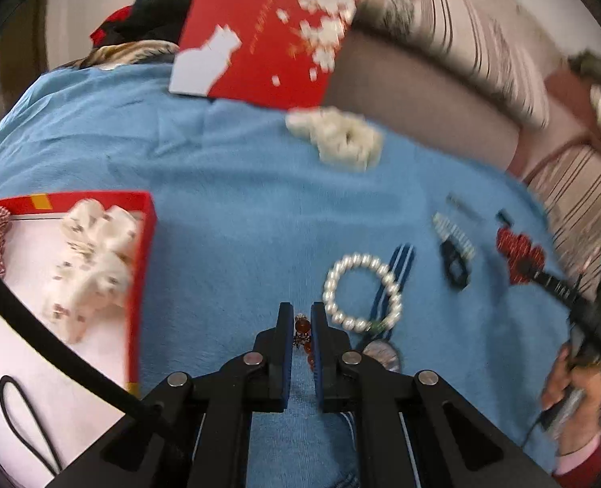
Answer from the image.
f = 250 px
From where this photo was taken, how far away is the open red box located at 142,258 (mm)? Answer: Roughly 136 millimeters from the viewpoint.
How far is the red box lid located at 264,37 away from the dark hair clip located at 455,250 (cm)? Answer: It comes to 36.5 centimeters.
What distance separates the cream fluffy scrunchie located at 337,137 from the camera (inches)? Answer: 10.1 inches or so.
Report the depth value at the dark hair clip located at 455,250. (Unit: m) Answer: Somewhere near 0.230 meters.
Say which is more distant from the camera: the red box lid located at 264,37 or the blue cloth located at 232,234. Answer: Looks like the red box lid.
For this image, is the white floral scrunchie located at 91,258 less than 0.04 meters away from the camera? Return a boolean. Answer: false
